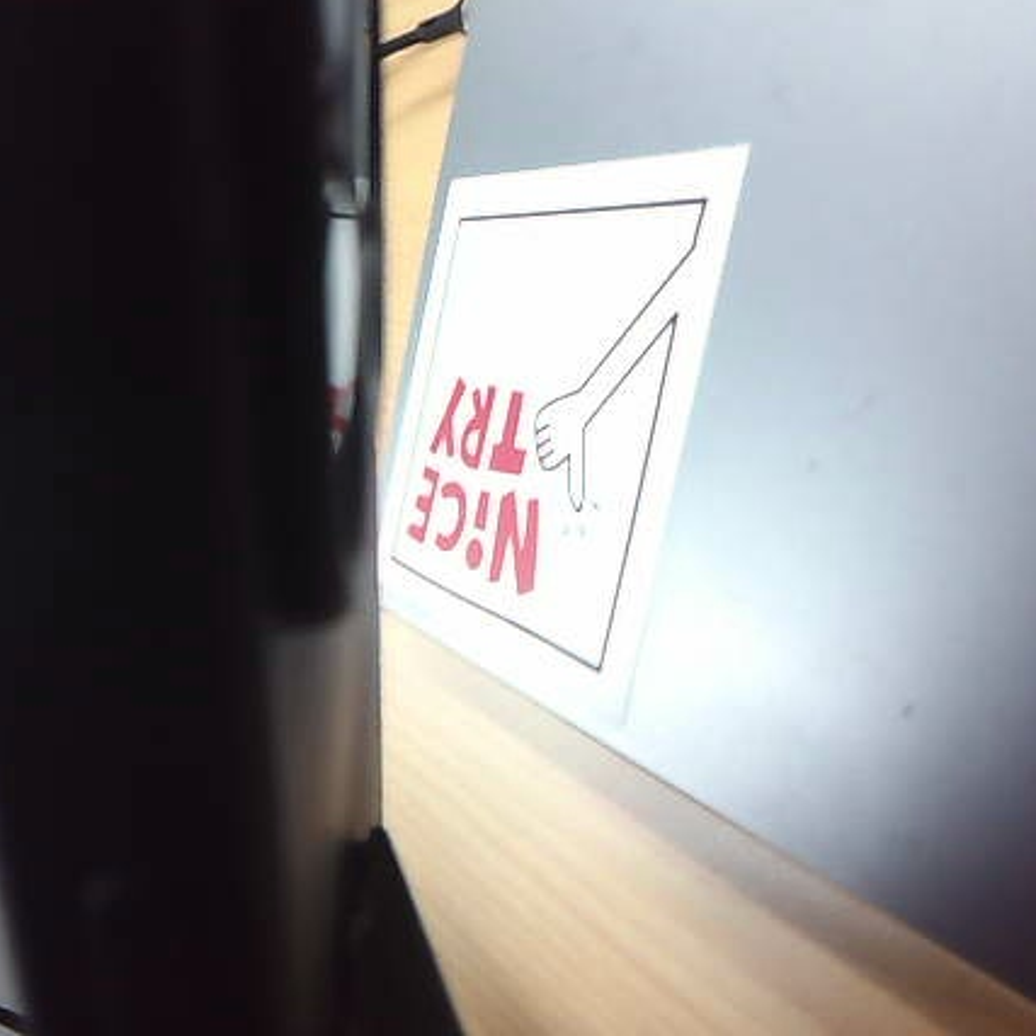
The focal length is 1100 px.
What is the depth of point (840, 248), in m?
0.149
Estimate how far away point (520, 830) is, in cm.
22.5
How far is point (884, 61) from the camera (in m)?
0.148
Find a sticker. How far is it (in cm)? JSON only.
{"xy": [578, 272], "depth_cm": 20.1}
